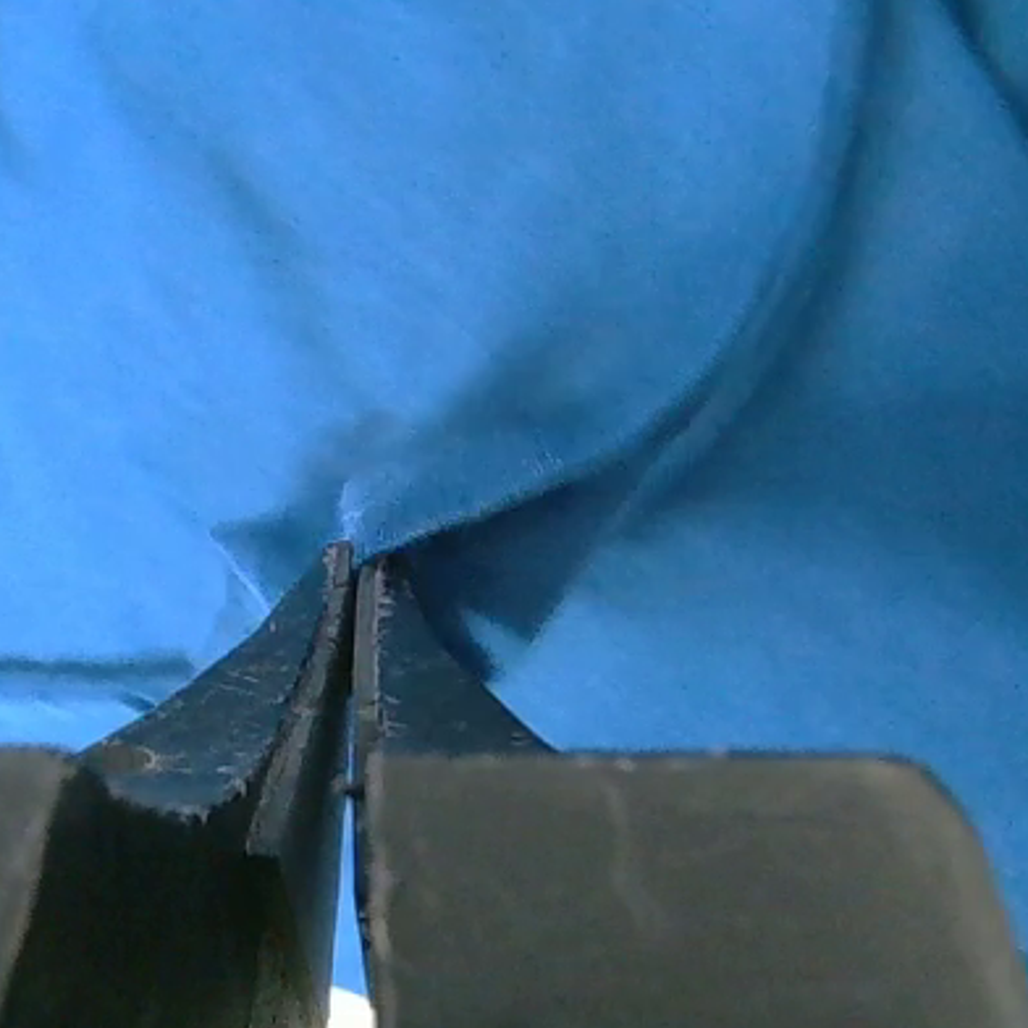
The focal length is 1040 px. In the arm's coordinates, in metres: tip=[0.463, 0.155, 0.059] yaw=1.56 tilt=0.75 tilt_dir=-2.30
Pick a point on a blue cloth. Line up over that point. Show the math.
Blue cloth: at (670, 226)
Where the gripper would land: (454, 506)
Error right in the picture ≈ 0.028 m
Error up in the picture ≈ 0.046 m
Picture right, in the arm's axes = (cos(yaw), sin(yaw)) = (cos(1.56), sin(1.56)) = (0.011, 1.000)
Picture up, in the arm's axes = (-sin(yaw), cos(yaw)) = (-1.000, 0.011)
Move = error right × picture right + error up × picture up = 0.028 × (0.011, 1.000) + 0.046 × (-1.000, 0.011) = (-0.046, 0.029) m
Target = tip + move = (0.463, 0.155) + (-0.046, 0.029) = (0.417, 0.184) m
Distance to move = √((-0.046)² + 0.029²) = 0.054 m
Lined up before the move (within 0.02 m)? 0.054 ≥ 0.02, so no
